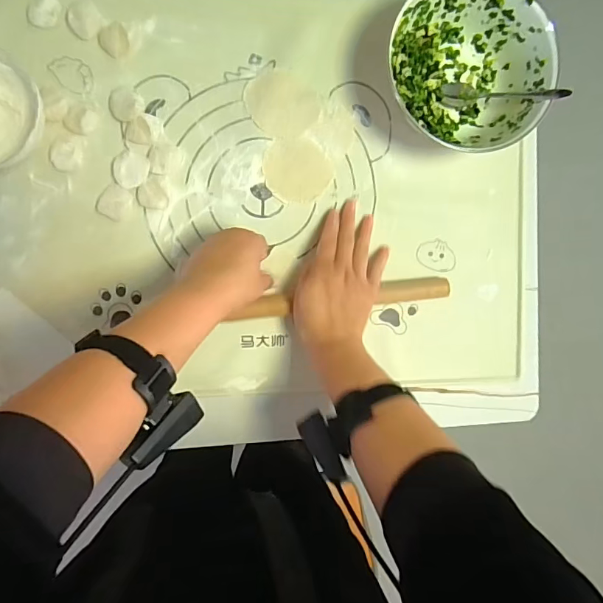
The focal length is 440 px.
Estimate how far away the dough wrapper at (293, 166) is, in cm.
54.8
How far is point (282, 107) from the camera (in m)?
0.542
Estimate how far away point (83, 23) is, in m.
0.506
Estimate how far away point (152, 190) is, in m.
0.521
